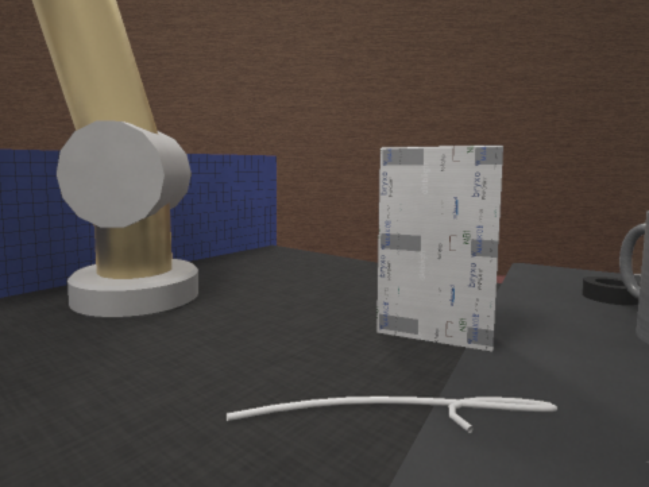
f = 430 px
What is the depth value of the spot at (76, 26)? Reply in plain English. Around 39.7 centimetres.
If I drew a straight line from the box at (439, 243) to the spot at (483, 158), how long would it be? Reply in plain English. Straight line: 7.8 centimetres.
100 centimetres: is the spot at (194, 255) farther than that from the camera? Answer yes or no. no
